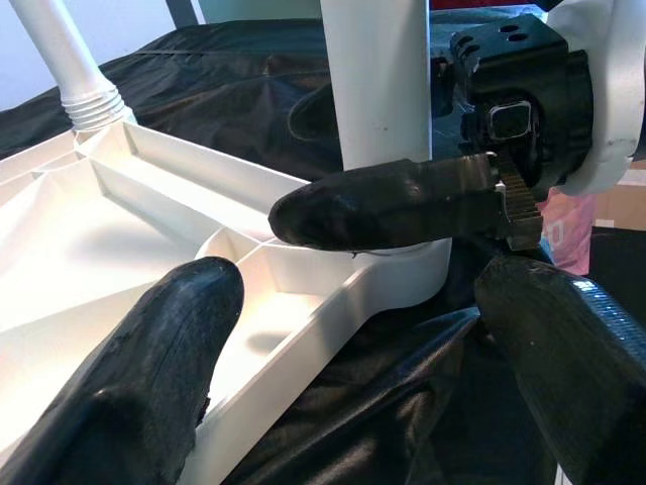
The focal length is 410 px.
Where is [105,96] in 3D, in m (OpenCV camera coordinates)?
(-0.197, -0.128, 0.344)

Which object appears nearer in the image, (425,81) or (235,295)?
(235,295)

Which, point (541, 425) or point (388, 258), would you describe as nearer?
point (541, 425)

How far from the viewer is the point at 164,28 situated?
0.758 meters

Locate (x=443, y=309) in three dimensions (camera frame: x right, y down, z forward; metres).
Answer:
(0.051, 0.031, 0.190)

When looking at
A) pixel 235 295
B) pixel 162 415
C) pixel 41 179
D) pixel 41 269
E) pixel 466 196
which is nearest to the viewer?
pixel 162 415

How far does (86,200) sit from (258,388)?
0.767 ft

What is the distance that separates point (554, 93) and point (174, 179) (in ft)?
0.901

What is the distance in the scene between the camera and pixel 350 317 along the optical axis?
7.03 inches

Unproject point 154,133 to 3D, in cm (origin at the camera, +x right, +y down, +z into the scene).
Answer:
(-14.5, -9.0, 32.5)

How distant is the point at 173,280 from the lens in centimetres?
7.6

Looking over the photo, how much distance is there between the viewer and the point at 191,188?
0.304 m

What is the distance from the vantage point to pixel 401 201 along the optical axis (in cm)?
12.8

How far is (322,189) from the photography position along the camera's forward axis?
0.135 meters

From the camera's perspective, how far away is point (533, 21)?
138mm

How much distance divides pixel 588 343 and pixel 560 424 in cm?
1.8

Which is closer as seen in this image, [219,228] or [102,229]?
[219,228]

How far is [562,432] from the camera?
0.234ft

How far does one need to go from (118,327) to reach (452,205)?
9.9 cm

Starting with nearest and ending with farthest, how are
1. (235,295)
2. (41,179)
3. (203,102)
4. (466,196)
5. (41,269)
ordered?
(235,295) → (466,196) → (41,269) → (41,179) → (203,102)

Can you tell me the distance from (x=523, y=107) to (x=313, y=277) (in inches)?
4.48

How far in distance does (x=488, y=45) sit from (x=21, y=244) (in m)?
0.284

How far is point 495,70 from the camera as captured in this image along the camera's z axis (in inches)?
5.17
